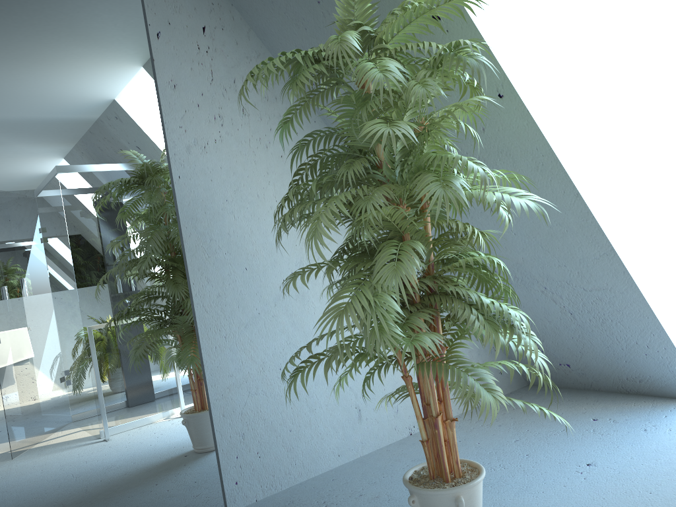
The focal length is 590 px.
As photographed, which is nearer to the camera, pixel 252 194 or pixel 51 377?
pixel 51 377

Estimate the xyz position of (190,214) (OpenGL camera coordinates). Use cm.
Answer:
(-68, 18, -269)

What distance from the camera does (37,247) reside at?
91.2 inches

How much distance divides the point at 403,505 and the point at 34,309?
1.68m

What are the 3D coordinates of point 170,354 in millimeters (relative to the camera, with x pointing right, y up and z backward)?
(-738, -444, -2583)

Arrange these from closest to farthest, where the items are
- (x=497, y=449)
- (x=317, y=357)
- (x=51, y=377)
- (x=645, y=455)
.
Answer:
(x=317, y=357), (x=51, y=377), (x=645, y=455), (x=497, y=449)

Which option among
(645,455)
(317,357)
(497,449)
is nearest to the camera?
(317,357)

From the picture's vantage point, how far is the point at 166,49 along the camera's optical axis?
2.71m

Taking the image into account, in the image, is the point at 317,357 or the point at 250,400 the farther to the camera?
the point at 250,400

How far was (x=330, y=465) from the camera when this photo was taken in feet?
9.79

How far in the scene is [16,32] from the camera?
92.8 inches

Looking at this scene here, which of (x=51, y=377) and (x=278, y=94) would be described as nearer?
(x=51, y=377)

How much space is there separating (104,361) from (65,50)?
1.31m

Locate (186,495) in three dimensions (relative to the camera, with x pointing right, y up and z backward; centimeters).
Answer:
(-66, -106, -256)

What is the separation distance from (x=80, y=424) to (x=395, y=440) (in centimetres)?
166

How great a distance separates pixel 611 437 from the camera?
279 cm

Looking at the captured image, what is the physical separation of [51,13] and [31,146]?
1.91 ft

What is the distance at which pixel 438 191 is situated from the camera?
5.30ft

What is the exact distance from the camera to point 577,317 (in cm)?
317

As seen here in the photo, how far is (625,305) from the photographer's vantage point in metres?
2.90

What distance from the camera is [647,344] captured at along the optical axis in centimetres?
301

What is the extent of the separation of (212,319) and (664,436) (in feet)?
7.04

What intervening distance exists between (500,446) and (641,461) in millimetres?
652
